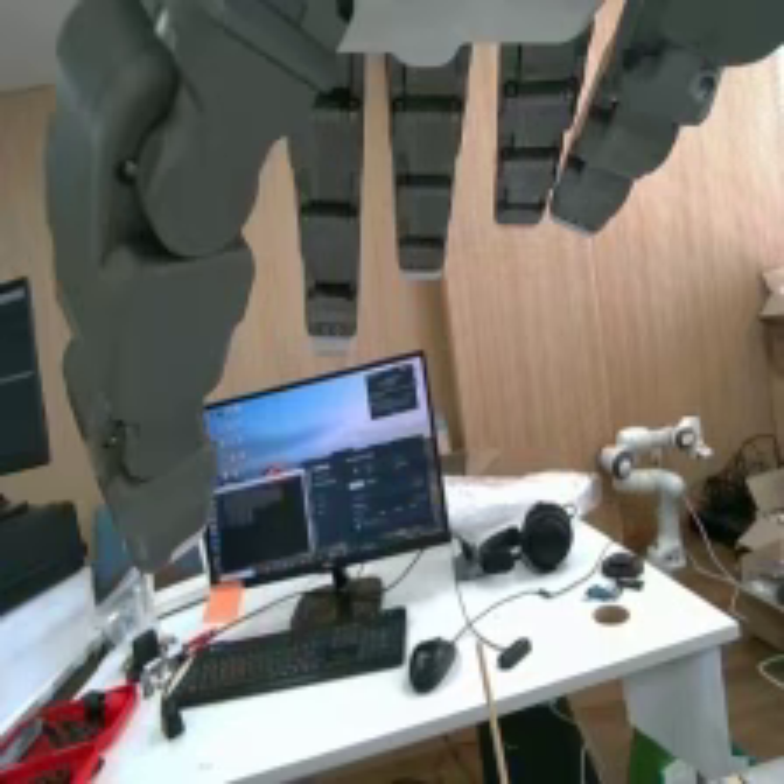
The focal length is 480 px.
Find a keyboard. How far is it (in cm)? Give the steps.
Location: (288, 659)
Edges: (184, 678), (404, 636)
Size in the image = √((404 - 184)² + (678 - 636)²) = 224 px
True size ≈ 42.3 cm
Depth = focal length · true size / size in the image = 480 · 42.3 / 224 = 90.6 cm
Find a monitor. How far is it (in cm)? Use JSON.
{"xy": [337, 470], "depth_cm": 105.7}
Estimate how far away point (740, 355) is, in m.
2.87
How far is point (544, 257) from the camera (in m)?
2.66
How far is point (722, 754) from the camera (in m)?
0.74
